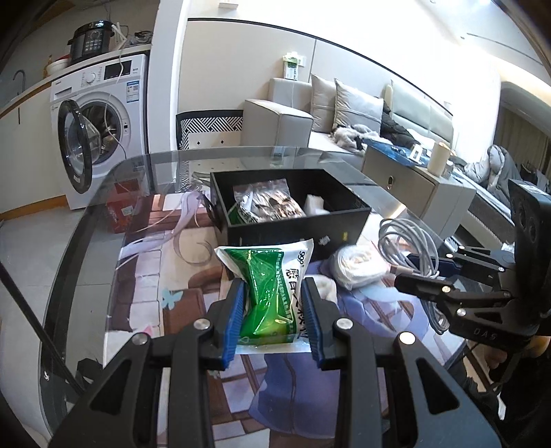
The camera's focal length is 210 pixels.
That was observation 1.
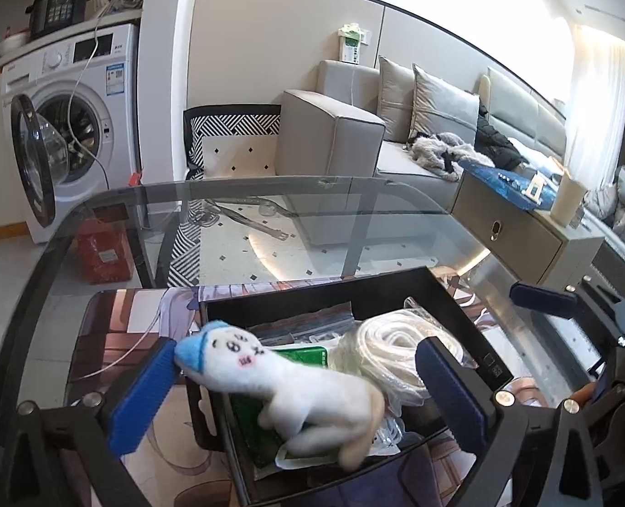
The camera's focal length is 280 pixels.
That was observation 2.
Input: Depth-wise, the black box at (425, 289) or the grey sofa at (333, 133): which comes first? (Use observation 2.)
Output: black box
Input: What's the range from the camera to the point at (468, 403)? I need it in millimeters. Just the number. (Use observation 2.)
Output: 68
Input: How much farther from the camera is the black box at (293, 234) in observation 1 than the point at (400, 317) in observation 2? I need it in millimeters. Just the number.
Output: 44
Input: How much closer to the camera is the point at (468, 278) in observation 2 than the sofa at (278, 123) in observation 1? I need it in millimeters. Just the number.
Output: 570
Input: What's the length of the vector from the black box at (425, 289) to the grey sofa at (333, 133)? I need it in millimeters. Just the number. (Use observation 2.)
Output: 725
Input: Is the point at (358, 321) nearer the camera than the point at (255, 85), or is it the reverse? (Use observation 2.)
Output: point at (358, 321)
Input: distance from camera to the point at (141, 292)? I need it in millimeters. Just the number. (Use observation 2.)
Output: 240
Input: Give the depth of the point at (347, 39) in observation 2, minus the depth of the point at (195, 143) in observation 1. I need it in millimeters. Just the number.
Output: -322
